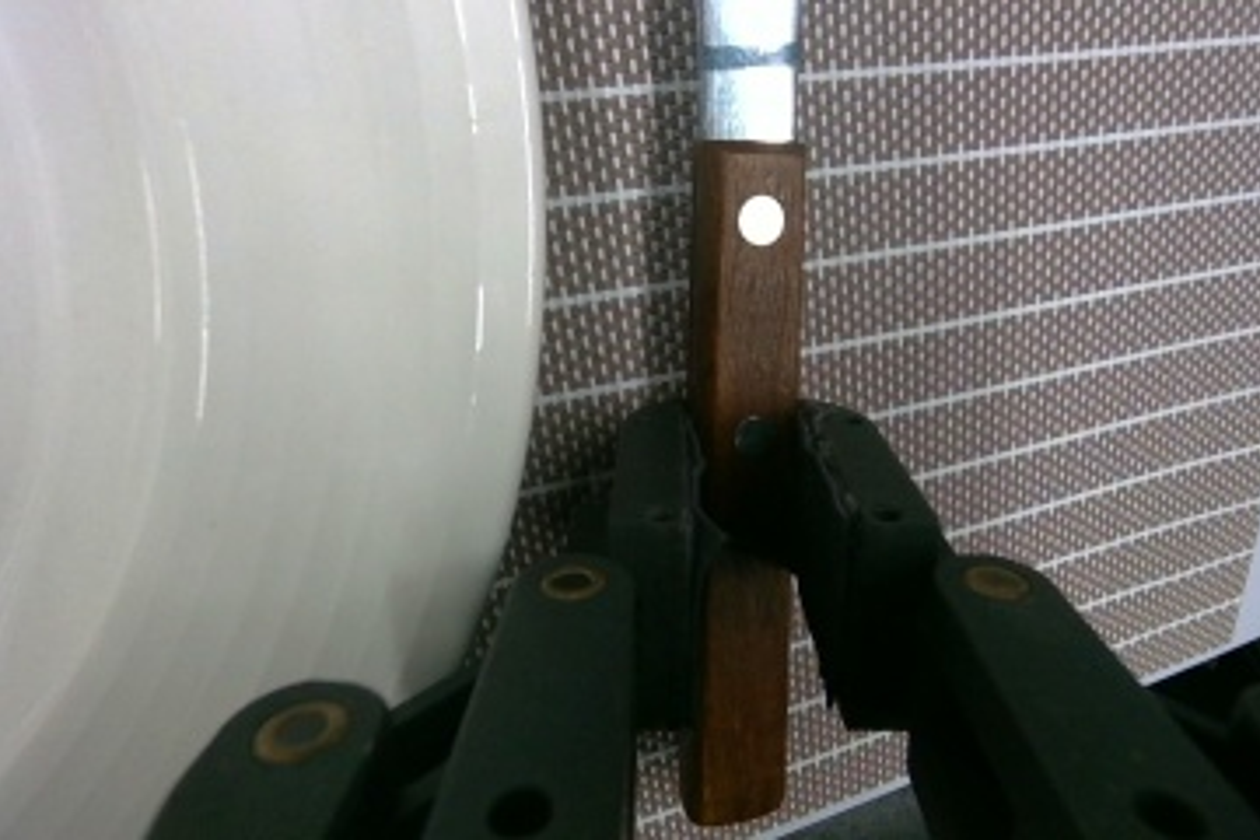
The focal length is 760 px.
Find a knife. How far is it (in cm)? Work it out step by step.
Location: (747, 152)
Opposite edges: (694, 411), (792, 414)
Apparent span = √((792 − 694)² + (414 − 411)²) = 98 px
Actual span ≈ 1.1 cm
Depth = focal length × actual span / apparent span = 760 × 1.1 / 98 = 8.5 cm
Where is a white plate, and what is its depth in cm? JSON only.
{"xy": [243, 229], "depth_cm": 6.2}
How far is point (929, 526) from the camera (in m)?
0.070
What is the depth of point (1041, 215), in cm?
12.2
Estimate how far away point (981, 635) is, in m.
0.061
